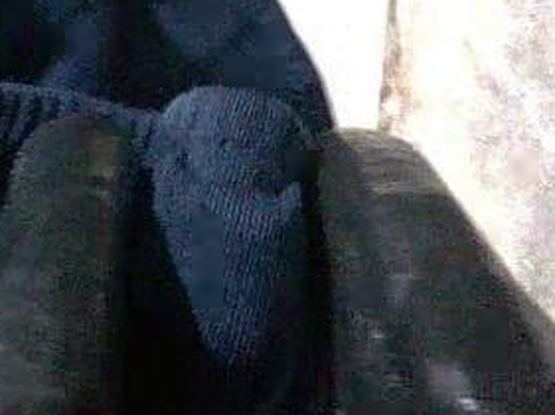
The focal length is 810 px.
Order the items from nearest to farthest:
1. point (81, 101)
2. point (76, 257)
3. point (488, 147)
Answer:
point (76, 257) < point (81, 101) < point (488, 147)

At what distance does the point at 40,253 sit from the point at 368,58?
2.407ft

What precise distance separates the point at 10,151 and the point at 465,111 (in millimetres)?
684

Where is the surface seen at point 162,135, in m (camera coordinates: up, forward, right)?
(0.008, 0.086, -0.013)

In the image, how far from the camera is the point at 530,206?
70.2 cm

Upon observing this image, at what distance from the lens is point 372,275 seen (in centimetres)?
7.2

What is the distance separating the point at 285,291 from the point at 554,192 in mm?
662

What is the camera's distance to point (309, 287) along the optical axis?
0.085 meters

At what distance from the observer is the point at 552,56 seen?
748 millimetres

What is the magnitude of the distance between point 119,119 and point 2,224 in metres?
0.021

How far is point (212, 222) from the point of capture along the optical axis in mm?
80

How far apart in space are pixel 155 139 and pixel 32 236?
2.3cm

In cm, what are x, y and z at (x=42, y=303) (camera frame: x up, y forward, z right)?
(-0.7, 6.1, -1.8)

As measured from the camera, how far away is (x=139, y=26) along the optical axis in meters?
0.116

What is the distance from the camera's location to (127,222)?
0.076 meters

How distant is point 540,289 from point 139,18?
0.616 meters

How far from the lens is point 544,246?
689 millimetres

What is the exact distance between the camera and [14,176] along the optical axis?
0.077 metres

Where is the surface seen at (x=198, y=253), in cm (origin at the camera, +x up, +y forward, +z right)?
(-0.5, 8.0, -0.8)

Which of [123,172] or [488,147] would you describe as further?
[488,147]

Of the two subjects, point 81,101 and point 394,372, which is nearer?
point 394,372

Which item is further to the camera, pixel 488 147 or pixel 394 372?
pixel 488 147

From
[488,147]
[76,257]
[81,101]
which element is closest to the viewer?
[76,257]
